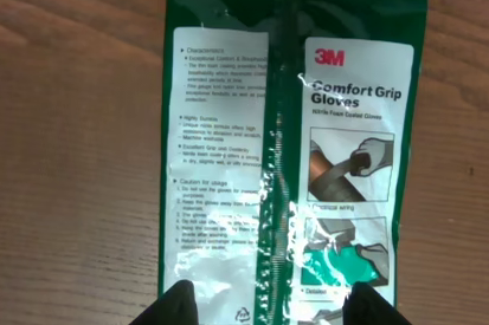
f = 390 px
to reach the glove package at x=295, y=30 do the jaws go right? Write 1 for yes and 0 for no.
1
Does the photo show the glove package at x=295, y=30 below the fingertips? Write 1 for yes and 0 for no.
0.
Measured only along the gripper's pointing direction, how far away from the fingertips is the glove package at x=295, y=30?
Approx. 13.7 cm.
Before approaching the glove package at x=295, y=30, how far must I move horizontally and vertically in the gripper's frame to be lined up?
Right 1.4 cm, then up 4.9 cm.
